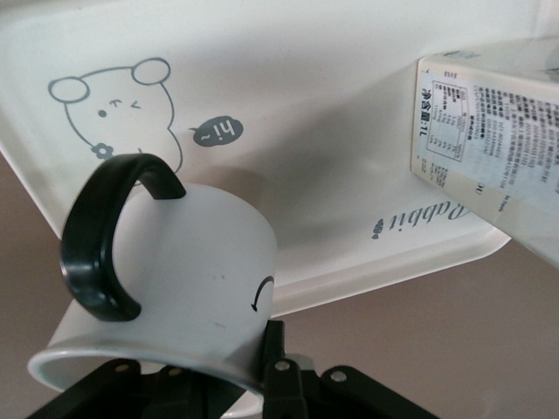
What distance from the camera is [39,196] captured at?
181mm

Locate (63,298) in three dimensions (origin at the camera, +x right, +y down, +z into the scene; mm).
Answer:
(-146, 57, 224)

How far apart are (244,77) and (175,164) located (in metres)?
0.06

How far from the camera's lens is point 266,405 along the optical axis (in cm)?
9.0

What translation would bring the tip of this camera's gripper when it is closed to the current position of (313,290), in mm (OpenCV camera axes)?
(34, -4, 92)

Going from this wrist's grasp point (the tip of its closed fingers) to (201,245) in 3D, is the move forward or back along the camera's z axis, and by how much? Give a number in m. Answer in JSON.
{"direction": "back", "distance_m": 0.028}

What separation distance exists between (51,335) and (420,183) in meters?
0.28

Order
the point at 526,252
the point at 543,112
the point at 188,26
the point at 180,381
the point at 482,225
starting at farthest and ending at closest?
1. the point at 526,252
2. the point at 482,225
3. the point at 188,26
4. the point at 543,112
5. the point at 180,381

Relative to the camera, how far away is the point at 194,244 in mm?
134

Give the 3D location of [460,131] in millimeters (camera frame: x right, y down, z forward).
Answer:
(93, -43, 175)

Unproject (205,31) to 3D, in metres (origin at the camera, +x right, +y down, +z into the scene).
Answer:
(-0.037, -0.089, 0.164)

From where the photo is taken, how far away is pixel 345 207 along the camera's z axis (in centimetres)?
23.1

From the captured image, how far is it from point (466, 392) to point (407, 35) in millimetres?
392

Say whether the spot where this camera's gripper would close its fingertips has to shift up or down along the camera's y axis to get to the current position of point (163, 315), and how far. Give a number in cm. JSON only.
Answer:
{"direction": "up", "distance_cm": 2.8}

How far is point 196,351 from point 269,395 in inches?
1.18

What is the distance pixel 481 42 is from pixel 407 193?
3.87 inches

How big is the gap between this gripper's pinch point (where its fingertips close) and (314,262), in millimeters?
95

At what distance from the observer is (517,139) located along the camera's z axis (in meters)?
0.15

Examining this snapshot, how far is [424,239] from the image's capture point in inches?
10.23

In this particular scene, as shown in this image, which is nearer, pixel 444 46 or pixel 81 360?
pixel 81 360

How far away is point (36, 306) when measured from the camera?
0.733 feet

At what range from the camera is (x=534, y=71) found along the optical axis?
0.14 m

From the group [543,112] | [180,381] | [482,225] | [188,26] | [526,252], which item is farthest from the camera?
[526,252]

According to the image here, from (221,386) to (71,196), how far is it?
14.4 centimetres

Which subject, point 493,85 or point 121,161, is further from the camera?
point 493,85

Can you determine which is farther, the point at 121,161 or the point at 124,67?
the point at 124,67

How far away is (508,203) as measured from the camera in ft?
0.52
